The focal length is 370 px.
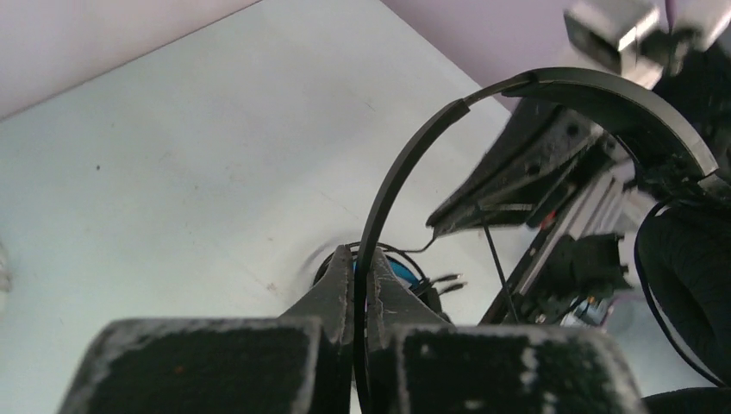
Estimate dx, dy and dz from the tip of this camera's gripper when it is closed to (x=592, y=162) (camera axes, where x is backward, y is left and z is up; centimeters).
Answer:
(-9.6, -15.2, 4.8)

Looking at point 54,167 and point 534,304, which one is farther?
point 534,304

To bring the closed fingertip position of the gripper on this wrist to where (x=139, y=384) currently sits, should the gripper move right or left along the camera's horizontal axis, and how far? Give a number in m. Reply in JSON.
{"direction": "left", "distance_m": 0.017}

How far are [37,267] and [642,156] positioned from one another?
0.614 m

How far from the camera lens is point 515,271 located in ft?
2.092

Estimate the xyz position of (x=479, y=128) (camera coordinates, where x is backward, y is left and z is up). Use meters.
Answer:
(-0.754, -0.227, 0.161)

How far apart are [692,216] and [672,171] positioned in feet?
0.055

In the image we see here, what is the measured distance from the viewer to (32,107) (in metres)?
0.536

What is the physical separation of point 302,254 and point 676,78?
1.514 feet

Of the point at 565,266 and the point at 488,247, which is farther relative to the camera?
the point at 488,247

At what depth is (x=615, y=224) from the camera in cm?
72.8

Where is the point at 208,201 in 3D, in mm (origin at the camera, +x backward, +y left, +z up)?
(-548, 237, 10)

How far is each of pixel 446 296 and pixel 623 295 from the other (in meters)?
0.357

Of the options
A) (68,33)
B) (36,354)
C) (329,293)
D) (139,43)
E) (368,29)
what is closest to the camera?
(329,293)

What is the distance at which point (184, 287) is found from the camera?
0.493 metres

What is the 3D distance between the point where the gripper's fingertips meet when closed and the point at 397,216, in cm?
47.7

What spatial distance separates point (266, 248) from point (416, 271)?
0.232 metres

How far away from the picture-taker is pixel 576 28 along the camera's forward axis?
211 mm

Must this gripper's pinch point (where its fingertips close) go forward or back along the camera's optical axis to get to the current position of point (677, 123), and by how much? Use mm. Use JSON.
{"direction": "back", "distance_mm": 33}

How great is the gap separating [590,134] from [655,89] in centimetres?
7.4

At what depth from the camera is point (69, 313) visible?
0.448 metres

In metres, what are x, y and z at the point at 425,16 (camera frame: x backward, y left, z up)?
(-0.834, -0.129, 0.432)

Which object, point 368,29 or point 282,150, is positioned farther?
point 368,29

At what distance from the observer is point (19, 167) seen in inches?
19.63

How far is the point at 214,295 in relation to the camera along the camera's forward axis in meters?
0.499

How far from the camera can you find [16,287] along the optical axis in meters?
0.445

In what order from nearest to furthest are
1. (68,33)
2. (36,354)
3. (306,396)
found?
(306,396)
(36,354)
(68,33)
